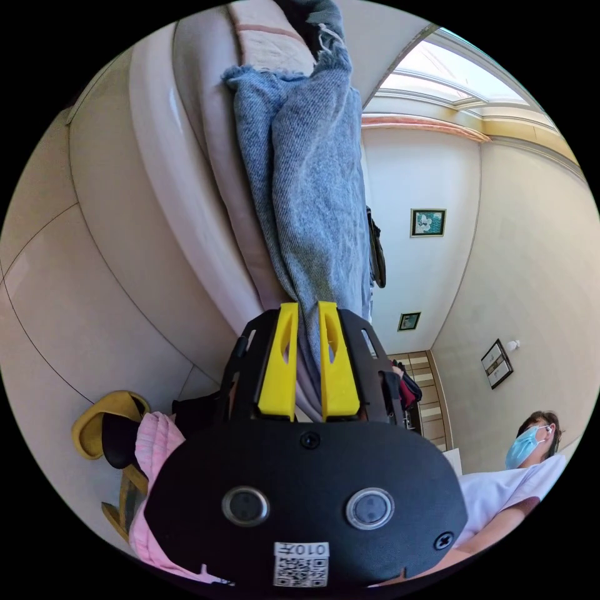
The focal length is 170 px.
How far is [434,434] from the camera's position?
2.56m

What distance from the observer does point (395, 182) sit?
170.0 cm

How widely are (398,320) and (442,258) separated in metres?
1.57

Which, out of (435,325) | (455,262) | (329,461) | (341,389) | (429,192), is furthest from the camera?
(435,325)

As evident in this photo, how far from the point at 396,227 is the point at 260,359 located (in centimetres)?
269.2

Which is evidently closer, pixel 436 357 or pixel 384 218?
pixel 384 218

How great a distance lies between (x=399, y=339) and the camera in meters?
3.79

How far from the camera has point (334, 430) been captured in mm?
48

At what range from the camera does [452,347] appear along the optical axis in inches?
112.89

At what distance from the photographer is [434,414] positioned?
2.86m

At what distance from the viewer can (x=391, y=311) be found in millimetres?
3236

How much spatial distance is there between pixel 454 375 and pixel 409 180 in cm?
372.4

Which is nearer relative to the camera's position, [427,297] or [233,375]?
[233,375]

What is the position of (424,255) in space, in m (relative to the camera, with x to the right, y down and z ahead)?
(1.926, -0.800, 2.322)

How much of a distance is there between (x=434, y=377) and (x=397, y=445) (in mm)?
4996

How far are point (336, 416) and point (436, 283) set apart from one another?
11.560 feet

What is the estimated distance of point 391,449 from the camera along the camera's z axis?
0.04m

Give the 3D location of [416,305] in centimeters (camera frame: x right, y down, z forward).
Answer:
(222.8, -2.0, 303.1)

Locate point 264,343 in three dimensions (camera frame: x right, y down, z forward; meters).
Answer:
(-0.020, 0.019, 0.089)

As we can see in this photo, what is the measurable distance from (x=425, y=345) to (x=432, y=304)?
1.53 metres

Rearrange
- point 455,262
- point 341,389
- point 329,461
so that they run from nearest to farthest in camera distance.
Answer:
1. point 329,461
2. point 341,389
3. point 455,262

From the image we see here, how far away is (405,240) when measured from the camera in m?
2.23
